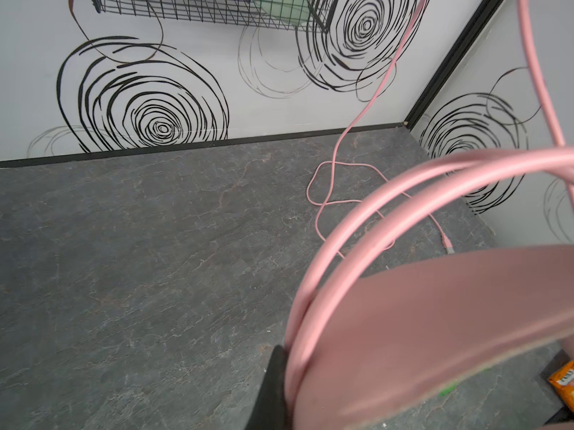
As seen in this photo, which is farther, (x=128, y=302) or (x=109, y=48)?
(x=109, y=48)

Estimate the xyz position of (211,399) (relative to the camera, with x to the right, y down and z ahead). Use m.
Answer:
(-0.107, 0.244, 0.339)

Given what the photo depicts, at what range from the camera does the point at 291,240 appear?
0.492 meters

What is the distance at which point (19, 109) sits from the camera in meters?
0.445

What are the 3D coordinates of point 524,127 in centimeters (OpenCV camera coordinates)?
(56.3, -19.5, 55.4)

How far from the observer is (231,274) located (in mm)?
435

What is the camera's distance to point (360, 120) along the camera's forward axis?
2.482 feet

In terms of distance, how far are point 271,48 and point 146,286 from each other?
1.619 feet

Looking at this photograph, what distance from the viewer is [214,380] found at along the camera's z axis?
1.151ft

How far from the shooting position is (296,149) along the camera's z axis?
634 mm

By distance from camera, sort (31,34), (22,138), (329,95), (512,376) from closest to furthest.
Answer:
(31,34)
(512,376)
(22,138)
(329,95)

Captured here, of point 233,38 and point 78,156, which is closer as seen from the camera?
point 233,38

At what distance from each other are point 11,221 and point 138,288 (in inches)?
9.59

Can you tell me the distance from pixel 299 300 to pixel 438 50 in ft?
2.713

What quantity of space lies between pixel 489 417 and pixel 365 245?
1.820 feet

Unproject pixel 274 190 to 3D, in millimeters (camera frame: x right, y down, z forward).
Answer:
(-27, -53, 552)

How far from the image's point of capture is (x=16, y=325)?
34.5 cm

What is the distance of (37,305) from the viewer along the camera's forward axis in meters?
0.361

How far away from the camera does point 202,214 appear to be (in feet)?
1.594

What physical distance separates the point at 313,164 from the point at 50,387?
1.914 ft

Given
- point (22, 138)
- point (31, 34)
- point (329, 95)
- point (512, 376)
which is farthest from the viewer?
point (329, 95)

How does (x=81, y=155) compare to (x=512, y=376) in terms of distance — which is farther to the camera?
(x=81, y=155)

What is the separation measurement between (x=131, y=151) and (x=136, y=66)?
173 mm
